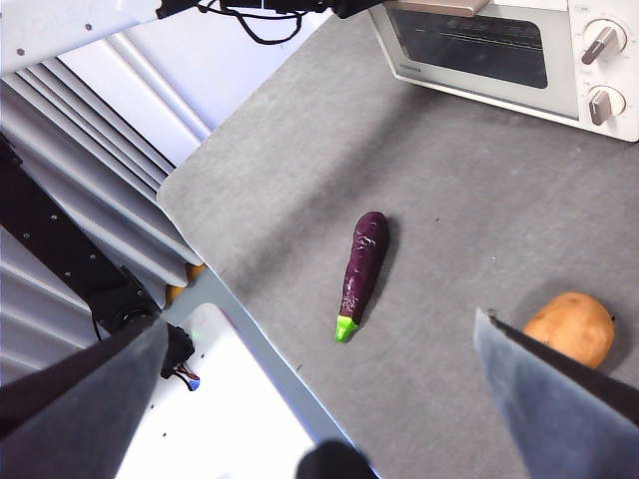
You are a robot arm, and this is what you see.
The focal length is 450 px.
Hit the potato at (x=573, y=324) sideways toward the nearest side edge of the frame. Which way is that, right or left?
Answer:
right
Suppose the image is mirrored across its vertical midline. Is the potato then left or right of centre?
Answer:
left
